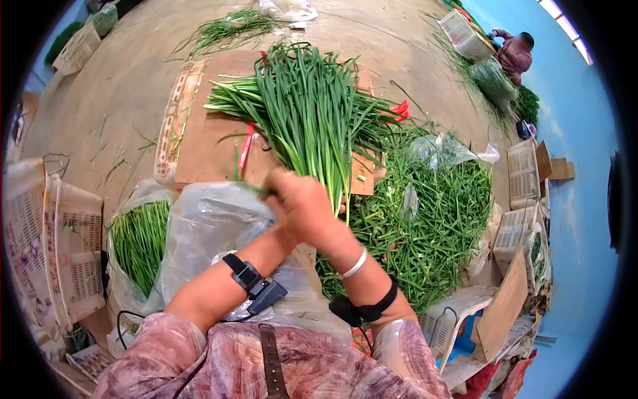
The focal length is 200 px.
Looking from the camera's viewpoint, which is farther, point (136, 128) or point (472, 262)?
point (472, 262)

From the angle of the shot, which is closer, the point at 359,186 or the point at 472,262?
the point at 359,186

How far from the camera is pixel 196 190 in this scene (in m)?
0.33

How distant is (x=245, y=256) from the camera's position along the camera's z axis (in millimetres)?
299

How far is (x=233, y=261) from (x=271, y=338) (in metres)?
0.13

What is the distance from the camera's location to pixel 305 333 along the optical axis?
0.804ft

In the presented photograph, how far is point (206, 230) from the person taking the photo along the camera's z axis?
0.32 meters

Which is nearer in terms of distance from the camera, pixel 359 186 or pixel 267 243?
pixel 267 243

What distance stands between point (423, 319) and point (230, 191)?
0.95m

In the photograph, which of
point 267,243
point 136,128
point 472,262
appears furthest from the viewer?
point 472,262

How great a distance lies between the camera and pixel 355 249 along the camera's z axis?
267mm

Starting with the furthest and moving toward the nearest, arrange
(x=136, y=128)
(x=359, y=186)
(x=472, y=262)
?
(x=472, y=262)
(x=136, y=128)
(x=359, y=186)

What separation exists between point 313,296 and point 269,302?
0.14m

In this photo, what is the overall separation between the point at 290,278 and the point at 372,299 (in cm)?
17.0

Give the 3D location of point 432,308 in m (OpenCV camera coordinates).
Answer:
(0.521, 0.467, 0.691)

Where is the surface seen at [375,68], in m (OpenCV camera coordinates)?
(0.369, -0.794, 0.985)

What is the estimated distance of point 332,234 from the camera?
0.823ft

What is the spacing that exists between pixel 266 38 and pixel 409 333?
136.9cm

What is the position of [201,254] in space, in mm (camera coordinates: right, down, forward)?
(-195, 92, 310)

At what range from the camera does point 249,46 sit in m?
0.85

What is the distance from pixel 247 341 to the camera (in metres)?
0.19

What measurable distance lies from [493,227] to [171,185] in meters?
1.54

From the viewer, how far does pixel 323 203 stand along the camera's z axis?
0.26m
